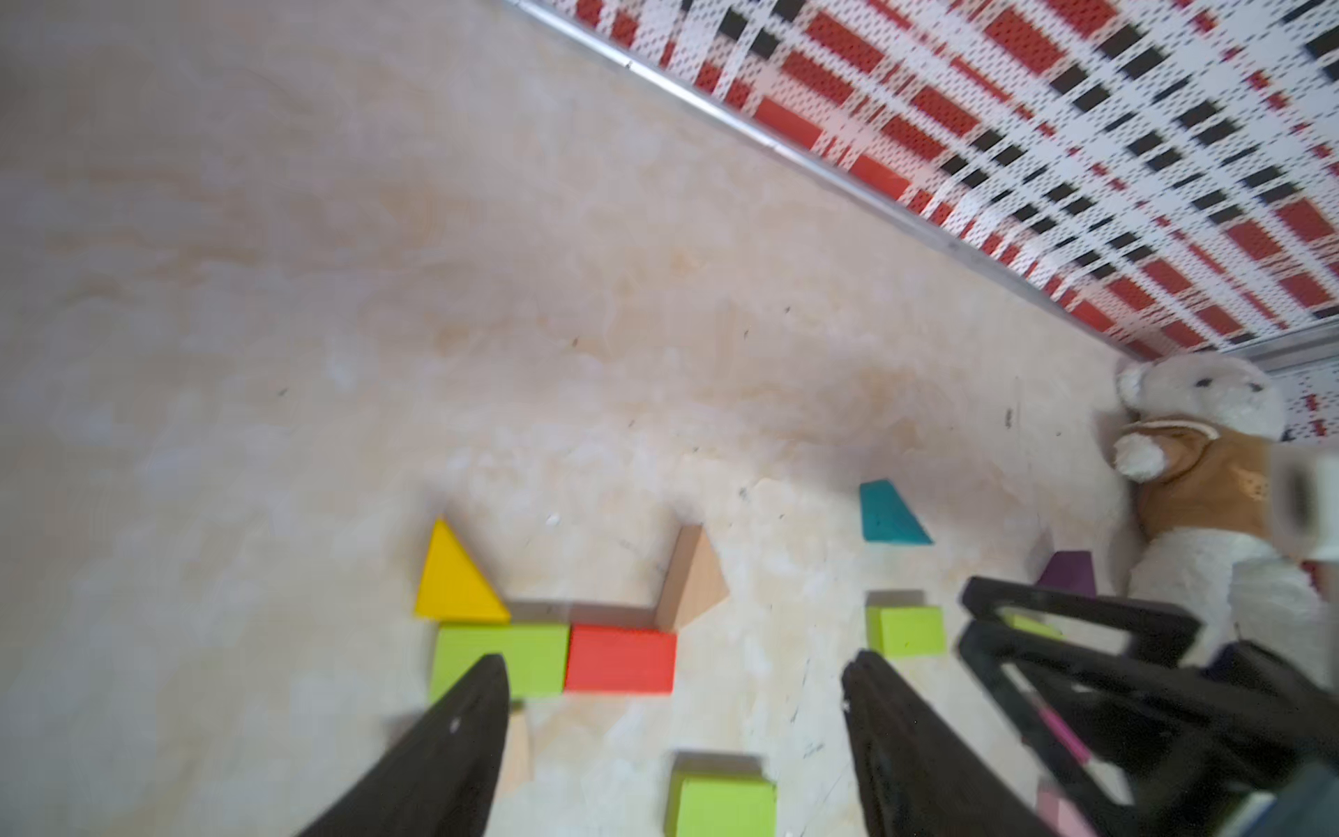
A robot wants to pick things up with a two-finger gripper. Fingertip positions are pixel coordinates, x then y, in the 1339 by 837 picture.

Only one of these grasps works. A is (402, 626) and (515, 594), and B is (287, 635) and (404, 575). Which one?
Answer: A

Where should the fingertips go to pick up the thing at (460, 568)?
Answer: [[382, 626], [507, 550]]

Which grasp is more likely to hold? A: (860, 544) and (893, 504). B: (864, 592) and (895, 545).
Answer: A

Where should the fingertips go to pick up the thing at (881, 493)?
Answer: [[859, 478], [898, 560]]

